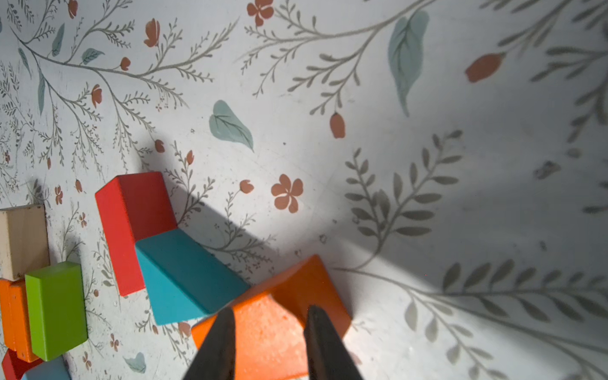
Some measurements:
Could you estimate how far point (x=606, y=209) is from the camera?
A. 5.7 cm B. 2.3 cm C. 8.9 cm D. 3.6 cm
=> C
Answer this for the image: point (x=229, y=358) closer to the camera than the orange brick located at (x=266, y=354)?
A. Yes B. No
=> A
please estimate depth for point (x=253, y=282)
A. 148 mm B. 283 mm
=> A
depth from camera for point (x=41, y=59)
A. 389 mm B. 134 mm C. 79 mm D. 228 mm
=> D
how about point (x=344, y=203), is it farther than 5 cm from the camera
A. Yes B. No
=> A
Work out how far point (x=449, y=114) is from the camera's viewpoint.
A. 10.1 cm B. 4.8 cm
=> A
